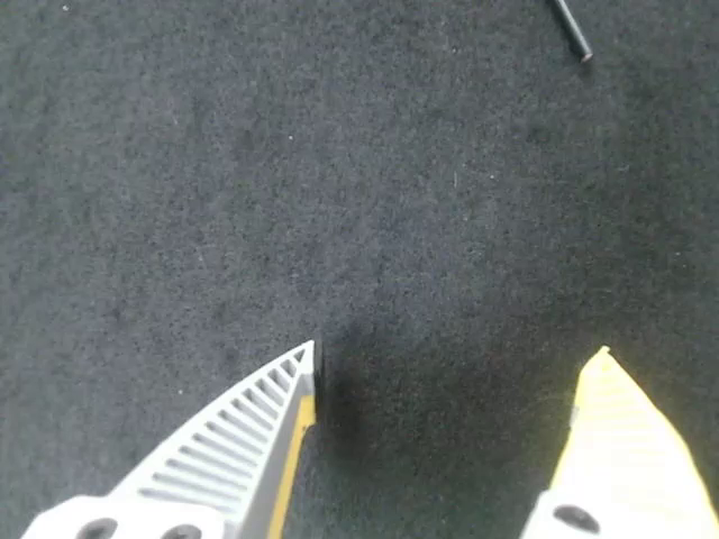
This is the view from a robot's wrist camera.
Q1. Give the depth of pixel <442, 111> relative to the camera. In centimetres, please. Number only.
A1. 13.8

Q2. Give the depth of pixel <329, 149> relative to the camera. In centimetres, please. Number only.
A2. 13.8

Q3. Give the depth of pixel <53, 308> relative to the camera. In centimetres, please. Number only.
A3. 13.7

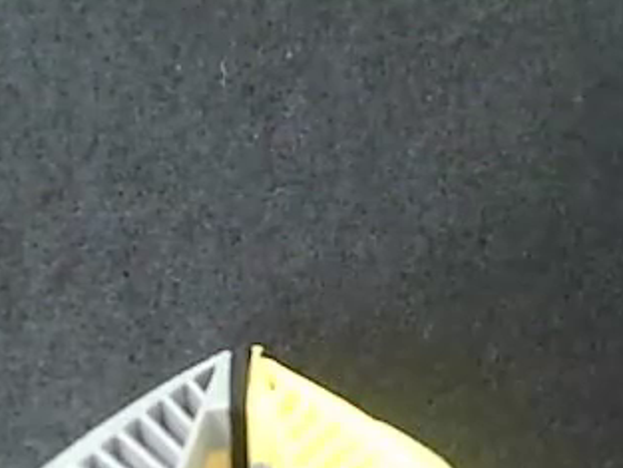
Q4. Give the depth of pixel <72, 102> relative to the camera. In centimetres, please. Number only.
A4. 13.7

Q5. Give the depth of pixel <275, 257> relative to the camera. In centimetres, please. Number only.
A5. 13.6

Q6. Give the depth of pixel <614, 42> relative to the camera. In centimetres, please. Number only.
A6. 13.9

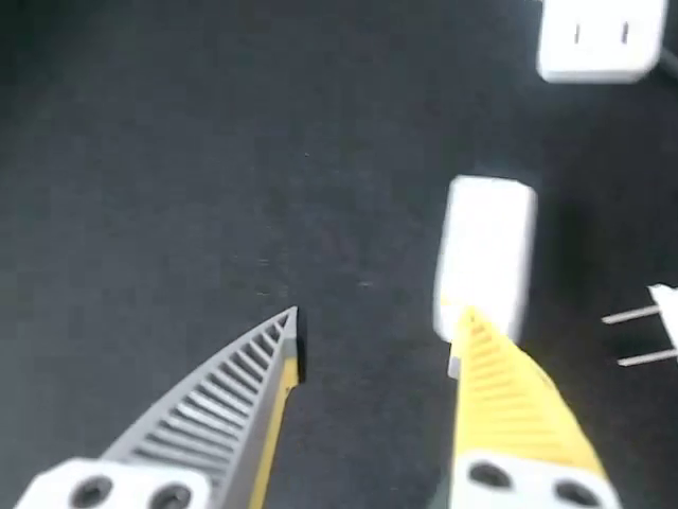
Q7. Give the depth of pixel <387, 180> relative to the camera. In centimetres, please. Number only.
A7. 18.8

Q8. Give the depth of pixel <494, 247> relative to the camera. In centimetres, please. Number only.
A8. 14.3

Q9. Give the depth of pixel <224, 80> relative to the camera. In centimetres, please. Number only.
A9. 22.9

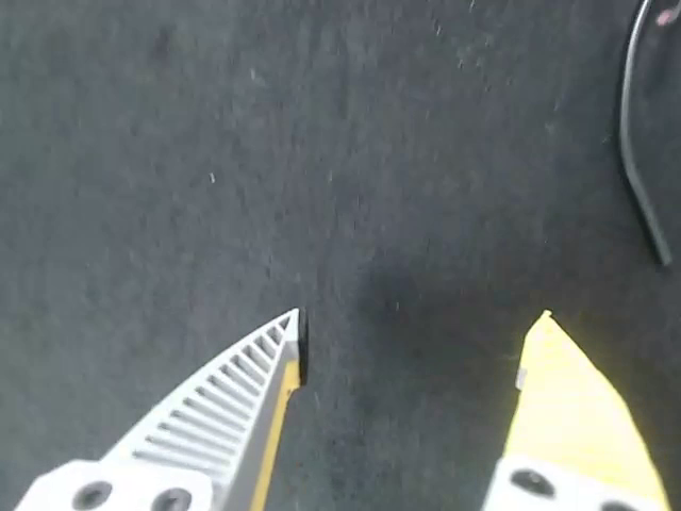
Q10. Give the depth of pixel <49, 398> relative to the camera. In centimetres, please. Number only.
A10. 16.8

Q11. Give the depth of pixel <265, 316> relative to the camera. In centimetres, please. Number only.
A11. 16.2

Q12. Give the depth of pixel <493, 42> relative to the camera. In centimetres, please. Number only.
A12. 15.8

